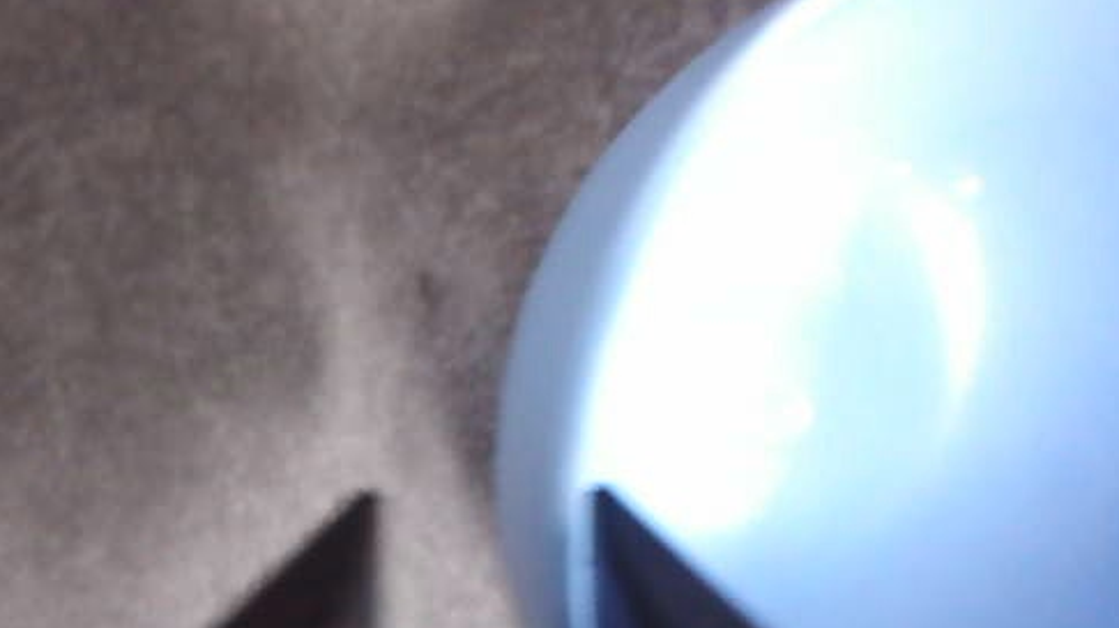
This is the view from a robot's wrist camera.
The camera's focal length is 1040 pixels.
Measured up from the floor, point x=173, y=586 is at 0.0 cm.
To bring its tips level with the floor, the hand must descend 3.6 cm.
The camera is 14.6 cm above the floor.
